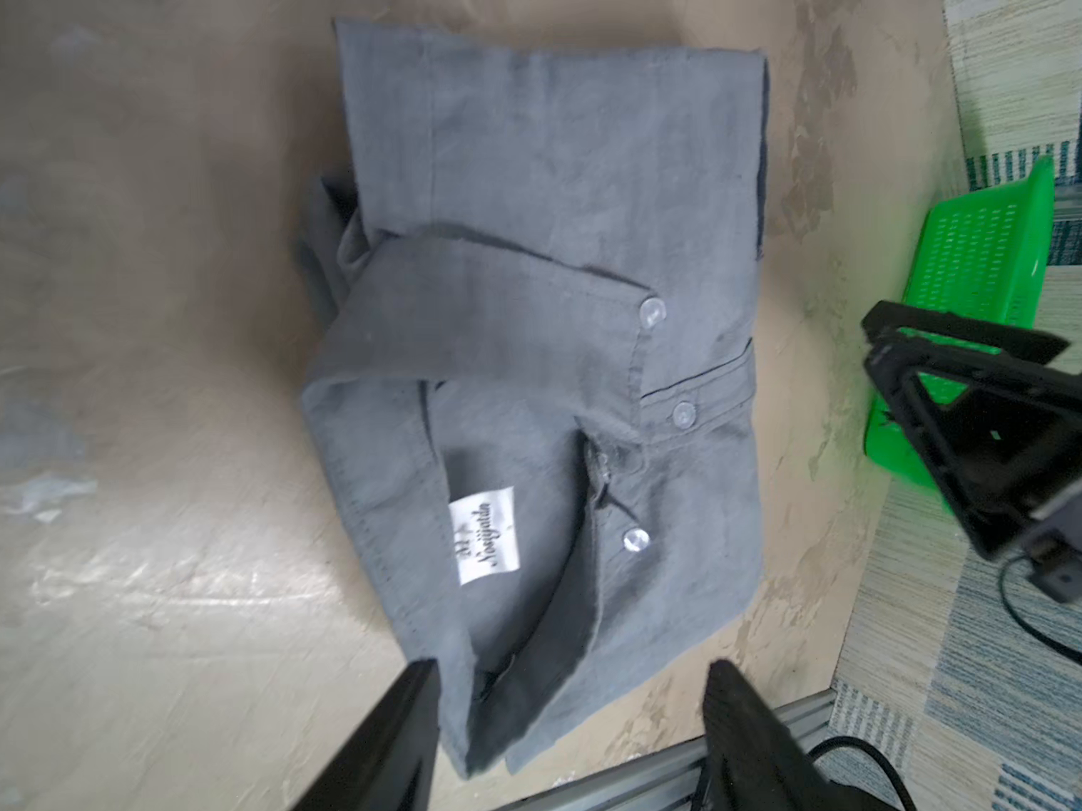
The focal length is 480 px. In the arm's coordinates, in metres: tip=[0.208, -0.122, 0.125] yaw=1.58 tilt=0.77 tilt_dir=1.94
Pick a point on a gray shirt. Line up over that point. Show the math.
Gray shirt: at (550, 333)
Going straight down, the gripper lands at: (414, 561)
Offset right in the picture ≈ 0.049 m
Offset up in the picture ≈ 0.061 m
Picture right, in the arm's axes = (cos(yaw), sin(yaw)) = (cos(1.58), sin(1.58)) = (-0.009, 1.000)
Picture up, in the arm's axes = (-sin(yaw), cos(yaw)) = (-1.000, -0.009)
Move = offset right · picture right + offset up · picture up = 0.049 · (-0.009, 1.000) + 0.061 · (-1.000, -0.009) = (-0.061, 0.048) m
Goal = tip + move = (0.208, -0.122) + (-0.061, 0.048) = (0.147, -0.074) m
Distance to move = √((-0.061)² + 0.048²) = 0.078 m
Lined up to begin with (within 0.02 m)? 0.078 ≥ 0.02, so no
